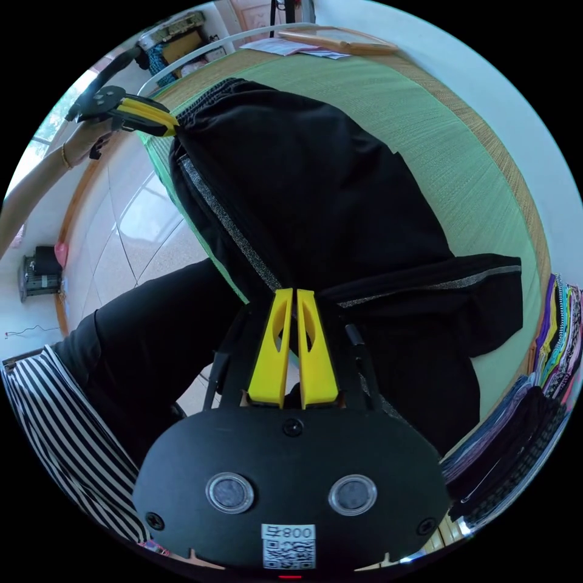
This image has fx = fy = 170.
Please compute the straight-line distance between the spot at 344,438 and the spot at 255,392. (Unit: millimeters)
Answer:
37
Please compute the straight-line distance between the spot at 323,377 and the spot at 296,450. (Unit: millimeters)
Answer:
32
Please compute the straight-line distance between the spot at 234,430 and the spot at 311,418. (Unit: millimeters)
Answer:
25
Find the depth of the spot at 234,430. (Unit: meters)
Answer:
0.042
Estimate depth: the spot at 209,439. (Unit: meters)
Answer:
0.038
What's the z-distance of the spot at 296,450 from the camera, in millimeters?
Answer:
39
